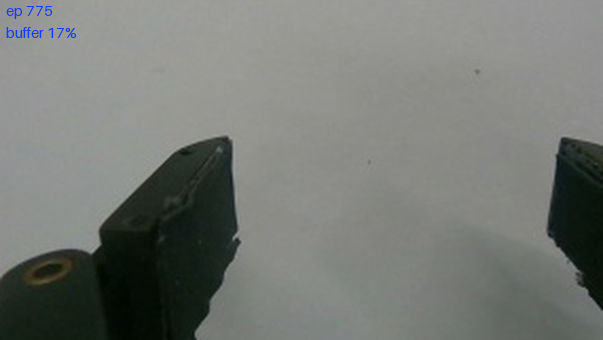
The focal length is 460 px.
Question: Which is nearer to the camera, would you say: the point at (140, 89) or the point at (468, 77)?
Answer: the point at (468, 77)

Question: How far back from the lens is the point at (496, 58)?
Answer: 15.1cm

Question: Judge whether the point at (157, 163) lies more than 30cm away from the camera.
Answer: no

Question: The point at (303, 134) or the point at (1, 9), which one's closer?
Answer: the point at (303, 134)

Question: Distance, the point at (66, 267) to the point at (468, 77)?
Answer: 12.8cm

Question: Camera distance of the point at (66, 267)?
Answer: 6.7cm

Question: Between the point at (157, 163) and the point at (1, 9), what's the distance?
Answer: 12.8cm

